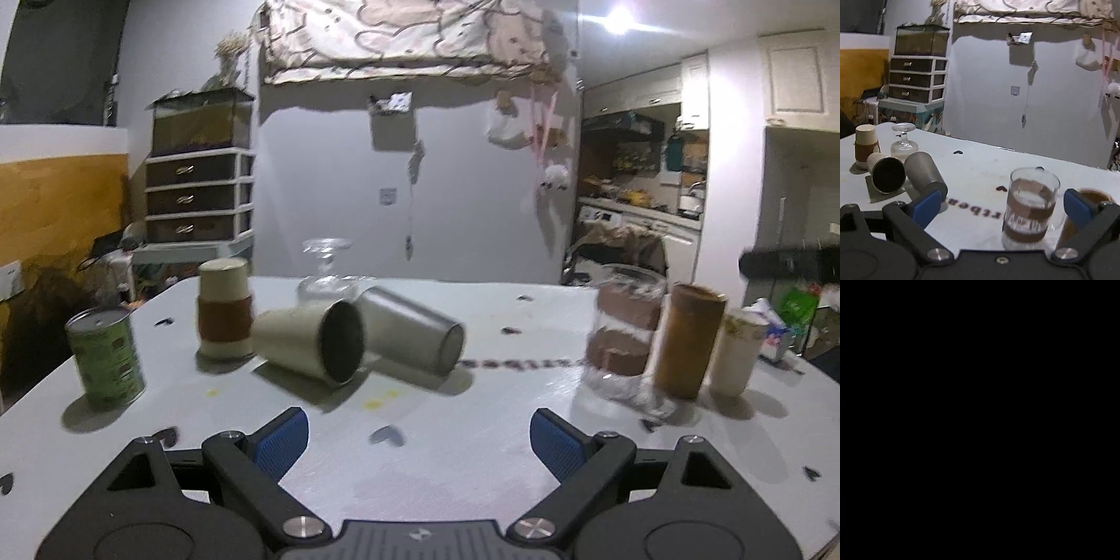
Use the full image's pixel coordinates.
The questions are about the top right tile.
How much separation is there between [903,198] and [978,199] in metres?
0.162

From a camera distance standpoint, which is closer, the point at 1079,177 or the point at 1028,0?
the point at 1079,177

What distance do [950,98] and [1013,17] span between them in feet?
2.135

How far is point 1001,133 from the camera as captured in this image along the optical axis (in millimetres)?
1350

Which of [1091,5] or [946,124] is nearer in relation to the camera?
[1091,5]

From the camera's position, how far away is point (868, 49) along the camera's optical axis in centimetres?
129.6

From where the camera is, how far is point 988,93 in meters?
1.314

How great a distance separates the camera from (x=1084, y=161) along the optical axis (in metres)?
1.207

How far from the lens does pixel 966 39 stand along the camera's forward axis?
125.8 cm

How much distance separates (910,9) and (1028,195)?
61.56 inches

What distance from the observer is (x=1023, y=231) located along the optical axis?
0.296 meters

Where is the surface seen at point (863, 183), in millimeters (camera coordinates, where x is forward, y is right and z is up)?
(458, -277, -101)

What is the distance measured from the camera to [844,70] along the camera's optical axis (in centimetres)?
114.3

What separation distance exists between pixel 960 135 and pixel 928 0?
0.981 meters

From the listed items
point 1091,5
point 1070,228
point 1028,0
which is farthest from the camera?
point 1028,0

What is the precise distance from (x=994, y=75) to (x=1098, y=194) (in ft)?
3.588

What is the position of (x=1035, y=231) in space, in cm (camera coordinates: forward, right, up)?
(29.3, 7.8, -13.4)

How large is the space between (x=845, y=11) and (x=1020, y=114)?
135.6 centimetres

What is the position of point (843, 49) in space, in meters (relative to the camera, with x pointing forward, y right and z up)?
(1.095, -0.875, 0.557)

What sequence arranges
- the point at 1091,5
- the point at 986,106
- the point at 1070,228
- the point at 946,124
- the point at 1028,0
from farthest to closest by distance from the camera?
the point at 946,124 > the point at 986,106 > the point at 1028,0 > the point at 1091,5 > the point at 1070,228

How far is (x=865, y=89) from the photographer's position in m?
1.357

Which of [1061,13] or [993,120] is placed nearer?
[1061,13]

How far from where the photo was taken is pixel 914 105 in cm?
118.9
